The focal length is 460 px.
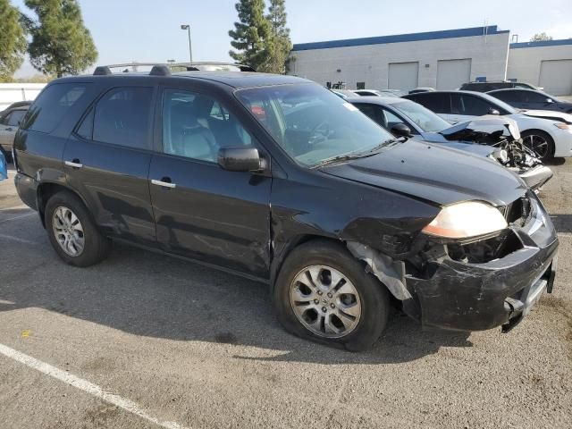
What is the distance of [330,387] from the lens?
282 cm

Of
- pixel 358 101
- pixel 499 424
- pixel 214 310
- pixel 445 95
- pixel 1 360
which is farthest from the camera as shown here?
pixel 445 95

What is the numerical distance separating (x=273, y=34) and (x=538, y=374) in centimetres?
5147

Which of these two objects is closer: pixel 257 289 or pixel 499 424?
pixel 499 424

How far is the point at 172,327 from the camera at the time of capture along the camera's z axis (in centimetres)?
357

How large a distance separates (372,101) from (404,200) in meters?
5.37

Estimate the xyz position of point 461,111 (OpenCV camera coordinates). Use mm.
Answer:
(3847, -2261, 10086)

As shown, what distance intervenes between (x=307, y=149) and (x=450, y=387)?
184cm

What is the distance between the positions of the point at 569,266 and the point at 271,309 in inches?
115

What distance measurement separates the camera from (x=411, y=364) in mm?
3018

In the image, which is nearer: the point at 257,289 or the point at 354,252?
the point at 354,252

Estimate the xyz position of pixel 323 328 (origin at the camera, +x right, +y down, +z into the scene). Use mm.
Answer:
(260, 799, 3227)

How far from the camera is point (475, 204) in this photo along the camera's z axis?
2.83 m

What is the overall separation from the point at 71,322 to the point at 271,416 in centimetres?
199

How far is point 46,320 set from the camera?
12.3ft

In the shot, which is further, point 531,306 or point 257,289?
point 257,289

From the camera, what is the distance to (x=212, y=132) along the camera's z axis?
359 centimetres

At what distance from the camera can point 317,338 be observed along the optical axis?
323 cm

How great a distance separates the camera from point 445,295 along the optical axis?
2.72 m

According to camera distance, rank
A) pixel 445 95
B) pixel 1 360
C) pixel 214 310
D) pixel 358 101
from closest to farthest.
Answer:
pixel 1 360 < pixel 214 310 < pixel 358 101 < pixel 445 95

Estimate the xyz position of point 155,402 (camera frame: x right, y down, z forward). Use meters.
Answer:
(-0.78, 1.12, 2.74)

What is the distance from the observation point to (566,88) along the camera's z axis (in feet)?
159

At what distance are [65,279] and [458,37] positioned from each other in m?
47.8
